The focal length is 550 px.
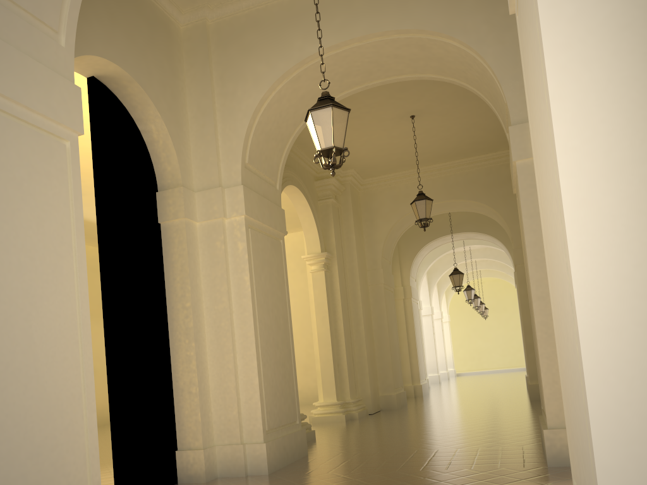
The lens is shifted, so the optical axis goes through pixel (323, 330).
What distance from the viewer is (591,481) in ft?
7.71

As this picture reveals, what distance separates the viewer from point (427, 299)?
28.8 m

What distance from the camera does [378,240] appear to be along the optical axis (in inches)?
623

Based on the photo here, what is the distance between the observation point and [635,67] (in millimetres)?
2126

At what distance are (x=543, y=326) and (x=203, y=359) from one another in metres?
4.39

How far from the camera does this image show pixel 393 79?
8407 mm

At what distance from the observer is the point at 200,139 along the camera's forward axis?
25.8 ft

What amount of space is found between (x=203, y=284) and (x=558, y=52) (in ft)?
20.2

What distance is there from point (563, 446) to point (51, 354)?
209 inches

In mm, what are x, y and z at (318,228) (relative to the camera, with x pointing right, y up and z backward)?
(-136, 2581, -14022)

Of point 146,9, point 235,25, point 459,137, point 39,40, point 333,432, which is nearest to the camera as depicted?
point 39,40

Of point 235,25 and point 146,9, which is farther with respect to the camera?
point 235,25

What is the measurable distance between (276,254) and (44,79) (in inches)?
179

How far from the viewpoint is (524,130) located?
6495 mm

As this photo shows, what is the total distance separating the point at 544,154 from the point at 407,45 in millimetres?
5538

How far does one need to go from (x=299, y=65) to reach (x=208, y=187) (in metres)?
2.09

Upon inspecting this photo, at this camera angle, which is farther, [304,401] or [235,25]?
[304,401]

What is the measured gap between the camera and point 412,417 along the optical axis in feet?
42.9

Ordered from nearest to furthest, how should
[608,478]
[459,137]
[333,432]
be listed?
[608,478]
[333,432]
[459,137]

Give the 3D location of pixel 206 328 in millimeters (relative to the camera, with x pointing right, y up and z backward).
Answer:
(-1631, 28, -7744)

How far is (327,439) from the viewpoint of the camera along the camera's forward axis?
34.5 ft

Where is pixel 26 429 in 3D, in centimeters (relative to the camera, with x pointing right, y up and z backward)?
(-213, -71, -397)

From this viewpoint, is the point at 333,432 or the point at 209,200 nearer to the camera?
the point at 209,200
